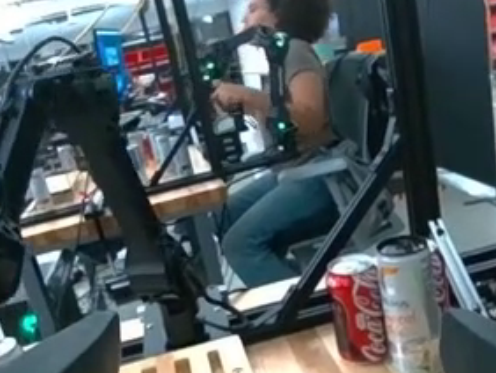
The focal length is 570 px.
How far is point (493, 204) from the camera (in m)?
3.336
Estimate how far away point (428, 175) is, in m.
0.759
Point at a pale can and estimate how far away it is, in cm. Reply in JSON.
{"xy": [408, 280], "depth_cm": 60.6}
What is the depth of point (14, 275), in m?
0.492
